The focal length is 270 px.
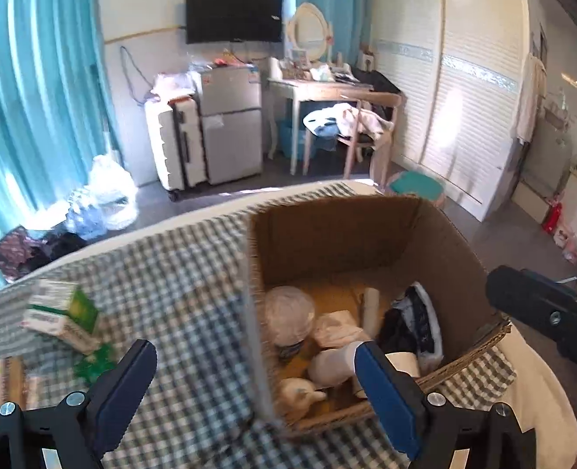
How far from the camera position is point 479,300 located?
272mm

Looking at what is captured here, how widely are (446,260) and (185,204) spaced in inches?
62.58

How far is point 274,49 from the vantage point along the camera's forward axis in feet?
5.801

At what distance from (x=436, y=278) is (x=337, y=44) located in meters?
2.305

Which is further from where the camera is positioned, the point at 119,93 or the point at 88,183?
the point at 88,183

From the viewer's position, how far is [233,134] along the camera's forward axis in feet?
5.457

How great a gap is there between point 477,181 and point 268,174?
1678 millimetres

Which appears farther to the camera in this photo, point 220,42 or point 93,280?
point 220,42

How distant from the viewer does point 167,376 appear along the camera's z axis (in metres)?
0.282

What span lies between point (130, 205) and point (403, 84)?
2.364m

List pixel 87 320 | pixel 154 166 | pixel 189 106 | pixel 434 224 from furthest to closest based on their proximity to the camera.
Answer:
pixel 154 166, pixel 189 106, pixel 434 224, pixel 87 320

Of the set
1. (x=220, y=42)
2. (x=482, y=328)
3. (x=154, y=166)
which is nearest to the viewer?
(x=482, y=328)

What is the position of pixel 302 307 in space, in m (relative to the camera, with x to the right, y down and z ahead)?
(0.016, 0.079, 0.291)

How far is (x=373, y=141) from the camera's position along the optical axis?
63.19 inches

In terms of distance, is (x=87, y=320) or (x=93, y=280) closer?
(x=87, y=320)

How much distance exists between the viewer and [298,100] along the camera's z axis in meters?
1.693

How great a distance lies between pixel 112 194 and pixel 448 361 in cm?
162.6

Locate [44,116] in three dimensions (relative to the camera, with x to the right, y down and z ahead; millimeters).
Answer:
(-1610, -912, 1166)

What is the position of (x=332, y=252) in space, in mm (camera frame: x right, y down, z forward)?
(65, 25, 392)

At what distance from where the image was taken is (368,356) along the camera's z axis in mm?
97

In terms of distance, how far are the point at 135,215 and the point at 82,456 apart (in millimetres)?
1717

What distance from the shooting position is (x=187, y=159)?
1.575 meters

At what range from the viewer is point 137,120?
1583mm
